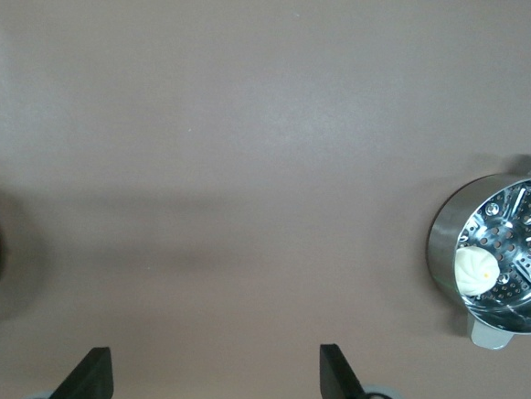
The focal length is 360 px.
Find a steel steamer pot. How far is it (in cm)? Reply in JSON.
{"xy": [456, 224], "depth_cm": 52.2}
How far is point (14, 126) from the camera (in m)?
0.566
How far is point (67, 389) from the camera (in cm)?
11.4
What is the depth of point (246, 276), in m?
0.601
